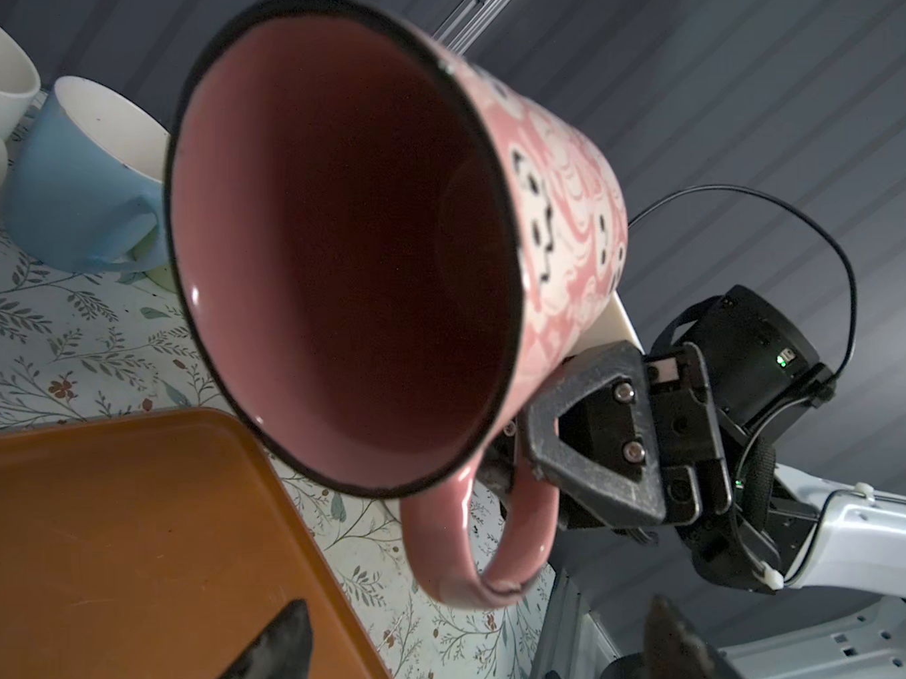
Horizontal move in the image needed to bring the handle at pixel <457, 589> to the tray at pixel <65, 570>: left.
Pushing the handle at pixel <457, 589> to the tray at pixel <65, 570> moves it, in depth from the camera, farther
